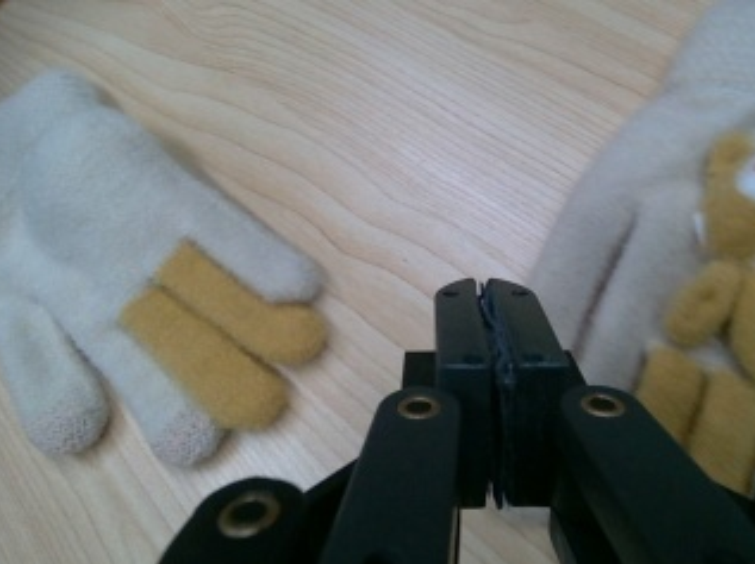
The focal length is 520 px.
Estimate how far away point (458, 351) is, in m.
0.084
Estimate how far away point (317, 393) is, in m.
0.169
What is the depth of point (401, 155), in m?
0.202
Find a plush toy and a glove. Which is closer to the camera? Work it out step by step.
Plush toy: at (710, 398), depth ≈ 14.1 cm
Glove: at (91, 232), depth ≈ 20.6 cm
Depths: 14.1 < 20.6
Closer to the camera: plush toy
